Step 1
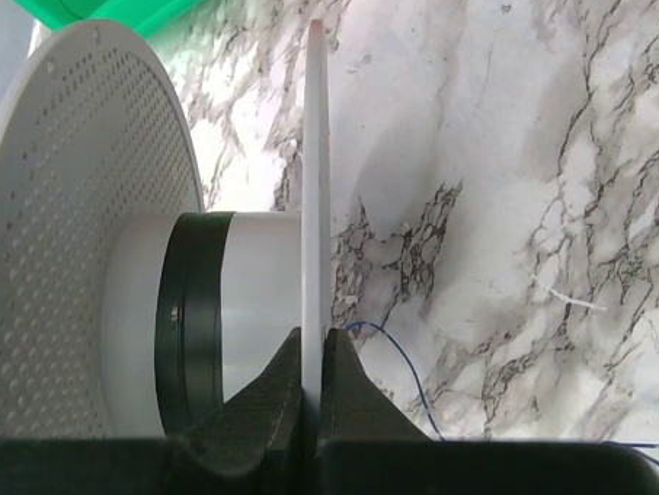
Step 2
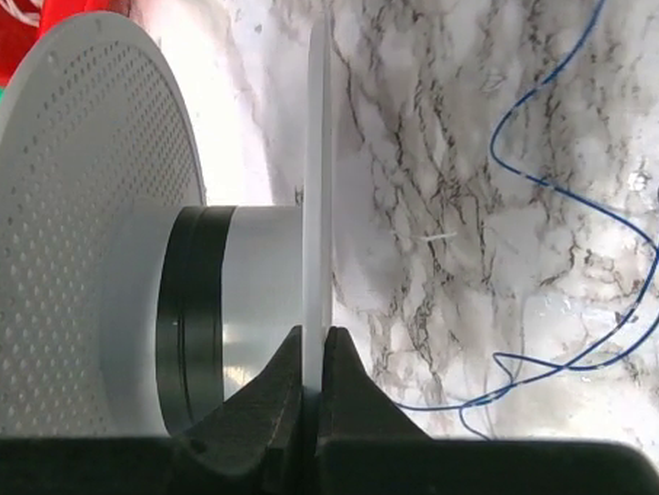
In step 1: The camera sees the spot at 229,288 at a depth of 16.0 centimetres.
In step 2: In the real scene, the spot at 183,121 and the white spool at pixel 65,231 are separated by 8.5 centimetres, point to point.
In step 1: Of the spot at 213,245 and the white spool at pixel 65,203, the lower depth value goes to the white spool at pixel 65,203.
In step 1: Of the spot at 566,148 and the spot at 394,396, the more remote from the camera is the spot at 394,396.
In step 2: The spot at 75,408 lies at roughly 14.1 centimetres from the camera.
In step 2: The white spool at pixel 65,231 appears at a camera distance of 13.8 centimetres.
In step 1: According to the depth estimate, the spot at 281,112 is 33.4 centimetres from the camera.
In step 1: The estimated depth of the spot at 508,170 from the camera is 26.6 centimetres.
